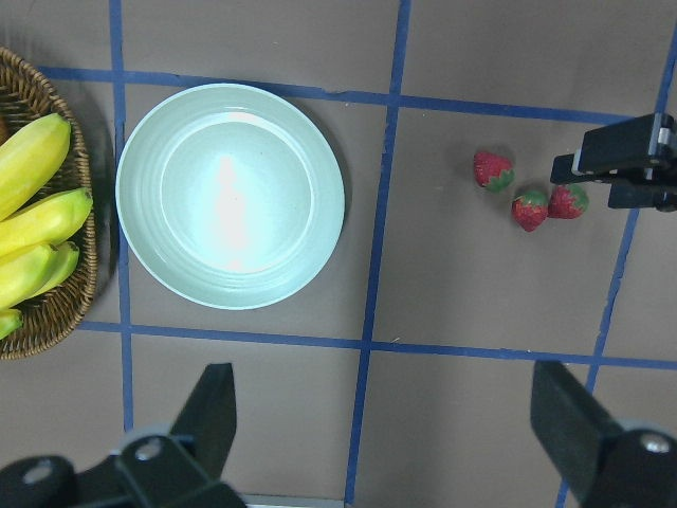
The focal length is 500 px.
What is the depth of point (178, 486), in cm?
8.4
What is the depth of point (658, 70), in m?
0.432
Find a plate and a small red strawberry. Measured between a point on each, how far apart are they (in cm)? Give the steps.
Plate: pixel (229, 184), depth ≈ 44.4 cm
Small red strawberry: pixel (494, 174), depth ≈ 43.1 cm
Difference in the image plane ≈ 23.4 cm
Depth difference = 44.4 - 43.1 = 1.3 cm
Total distance = √(difference in the image plane² + depth difference²) = √(23.4² + 1.3²) = 23.4 cm
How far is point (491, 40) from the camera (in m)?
0.422
